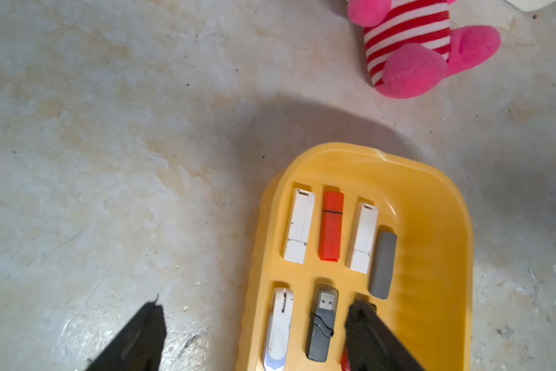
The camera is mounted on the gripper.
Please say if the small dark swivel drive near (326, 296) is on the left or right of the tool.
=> right
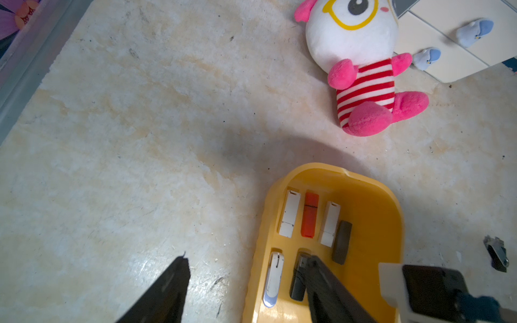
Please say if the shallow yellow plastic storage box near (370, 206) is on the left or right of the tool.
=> right
